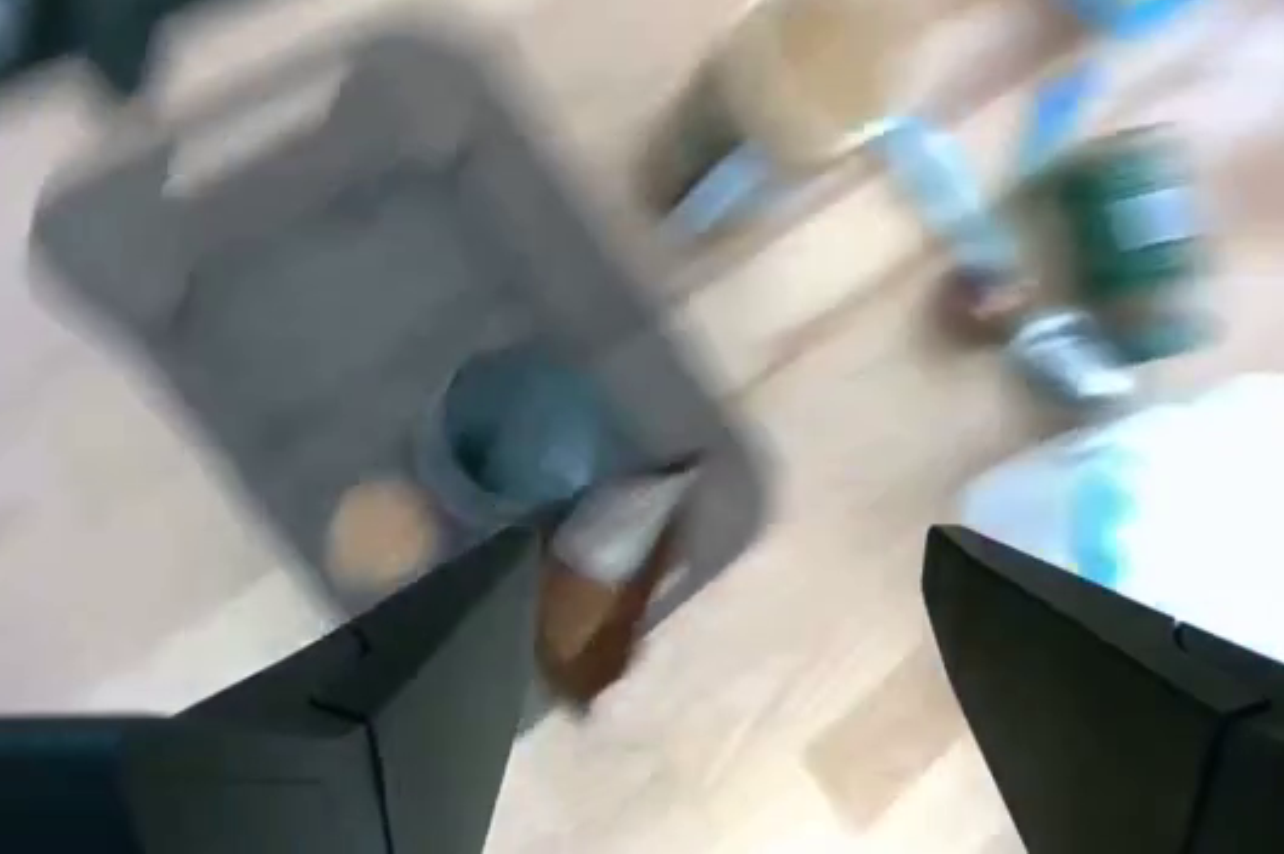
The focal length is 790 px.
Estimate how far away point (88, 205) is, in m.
0.211
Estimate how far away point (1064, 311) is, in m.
0.391
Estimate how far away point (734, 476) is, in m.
0.335
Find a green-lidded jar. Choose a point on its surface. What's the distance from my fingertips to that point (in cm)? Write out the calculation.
Where the fingertips would meet: pixel (730, 556), depth ≈ 10.9 cm
Green-lidded jar: pixel (1122, 185), depth ≈ 35.5 cm
Ahead = object depth - fingertip depth = 35.5 - 10.9 = 24.6 cm
Right of the fingertips ≈ 20.4 cm
Down from the fingertips ≈ -12.7 cm
Distance = sqrt(ahead^2 + right^2 + down^2) = sqrt(24.6^2 + 20.4^2 + (-12.7)^2) = 34.4 cm
